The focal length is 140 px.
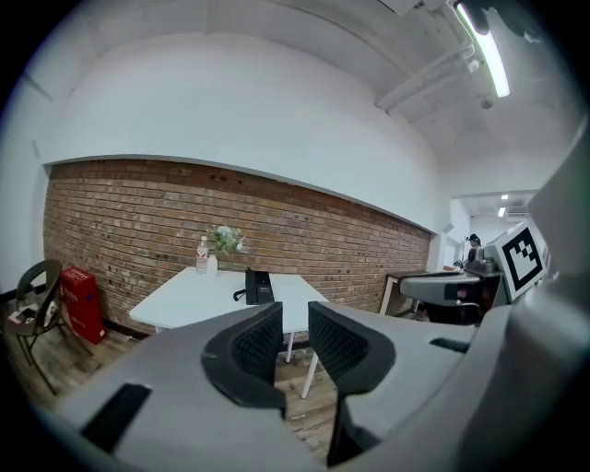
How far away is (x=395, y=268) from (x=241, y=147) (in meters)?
2.050

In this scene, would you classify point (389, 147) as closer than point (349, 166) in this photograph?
No

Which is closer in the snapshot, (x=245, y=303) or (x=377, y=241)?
(x=245, y=303)

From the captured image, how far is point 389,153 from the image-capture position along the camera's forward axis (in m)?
1.247

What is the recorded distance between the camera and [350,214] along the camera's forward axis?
1.247 m

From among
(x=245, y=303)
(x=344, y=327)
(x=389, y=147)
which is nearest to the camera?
(x=344, y=327)

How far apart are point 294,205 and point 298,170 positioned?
0.264 meters

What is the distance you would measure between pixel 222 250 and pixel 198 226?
287mm

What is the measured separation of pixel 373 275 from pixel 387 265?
26.5cm

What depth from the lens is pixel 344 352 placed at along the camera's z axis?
0.208 feet

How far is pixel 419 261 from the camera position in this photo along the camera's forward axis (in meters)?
1.828

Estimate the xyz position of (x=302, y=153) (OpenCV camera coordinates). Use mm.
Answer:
(49, -581, 909)

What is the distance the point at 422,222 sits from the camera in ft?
5.044

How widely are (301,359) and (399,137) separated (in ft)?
8.898

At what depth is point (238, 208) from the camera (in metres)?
0.915

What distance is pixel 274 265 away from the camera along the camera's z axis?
1017mm

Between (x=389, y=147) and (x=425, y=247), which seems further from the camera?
(x=425, y=247)

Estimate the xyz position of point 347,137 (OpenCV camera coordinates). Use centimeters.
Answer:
(44.9, -85.7, 104.2)

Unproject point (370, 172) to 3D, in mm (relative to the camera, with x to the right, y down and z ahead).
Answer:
(684, -577, 1140)

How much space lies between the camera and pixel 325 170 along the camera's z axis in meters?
0.977

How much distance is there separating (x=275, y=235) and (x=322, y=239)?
1.299 ft

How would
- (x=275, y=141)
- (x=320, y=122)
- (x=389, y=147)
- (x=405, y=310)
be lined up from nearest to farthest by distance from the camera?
(x=275, y=141)
(x=320, y=122)
(x=389, y=147)
(x=405, y=310)

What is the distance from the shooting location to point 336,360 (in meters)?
0.068
